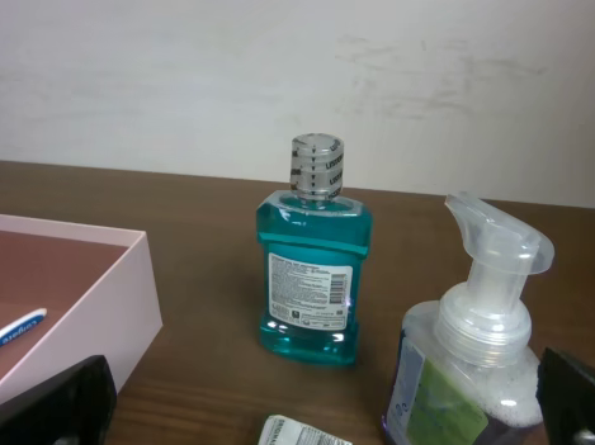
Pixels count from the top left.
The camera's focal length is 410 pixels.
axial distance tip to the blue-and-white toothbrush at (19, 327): 0.192 meters
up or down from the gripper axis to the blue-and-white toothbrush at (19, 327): down
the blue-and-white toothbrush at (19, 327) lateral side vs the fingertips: left
